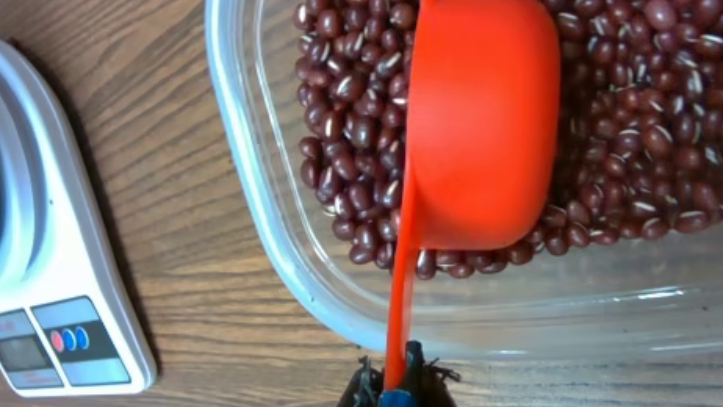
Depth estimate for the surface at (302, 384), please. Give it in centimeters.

24 cm

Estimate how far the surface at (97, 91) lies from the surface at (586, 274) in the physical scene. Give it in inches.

10 in

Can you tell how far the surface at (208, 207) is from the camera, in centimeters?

25 cm

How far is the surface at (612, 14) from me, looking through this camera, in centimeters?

12 cm

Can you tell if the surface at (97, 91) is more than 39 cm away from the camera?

Nope

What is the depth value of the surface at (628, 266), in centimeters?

15 cm

